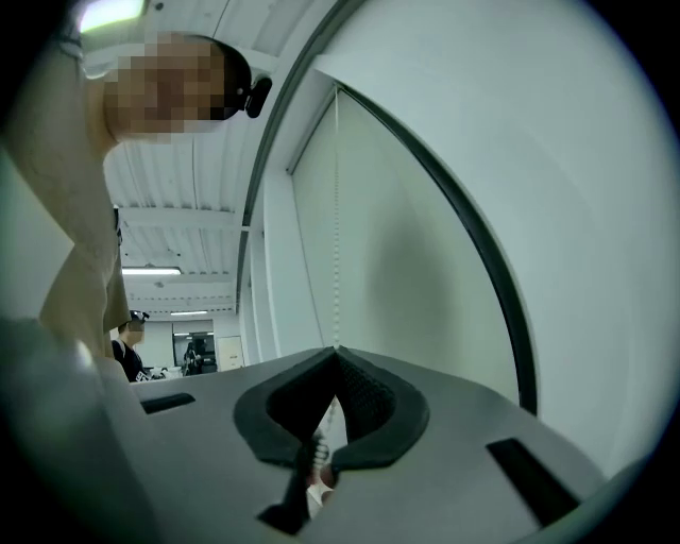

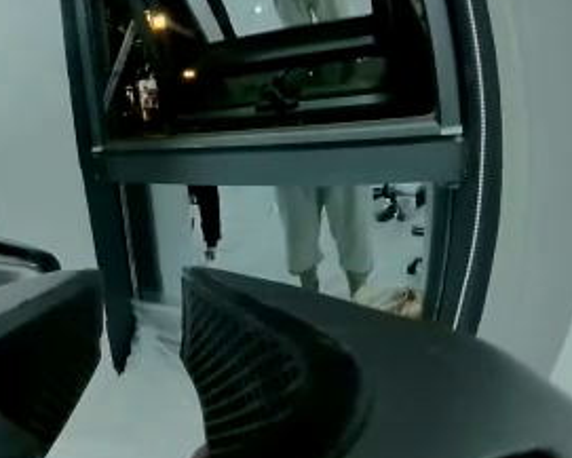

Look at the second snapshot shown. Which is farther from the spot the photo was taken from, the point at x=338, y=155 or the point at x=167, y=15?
The point at x=167, y=15

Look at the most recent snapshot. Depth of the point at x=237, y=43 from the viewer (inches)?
About 41.4 inches

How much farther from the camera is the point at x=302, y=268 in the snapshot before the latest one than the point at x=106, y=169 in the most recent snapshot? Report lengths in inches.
10.5 inches

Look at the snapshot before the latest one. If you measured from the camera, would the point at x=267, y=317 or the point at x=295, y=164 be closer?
The point at x=295, y=164

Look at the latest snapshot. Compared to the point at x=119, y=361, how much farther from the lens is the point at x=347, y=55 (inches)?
About 8.3 inches

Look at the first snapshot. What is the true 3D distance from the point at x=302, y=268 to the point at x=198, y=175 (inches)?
About 61.8 inches

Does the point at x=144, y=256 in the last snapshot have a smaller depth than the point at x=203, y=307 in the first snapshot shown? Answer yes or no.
Yes

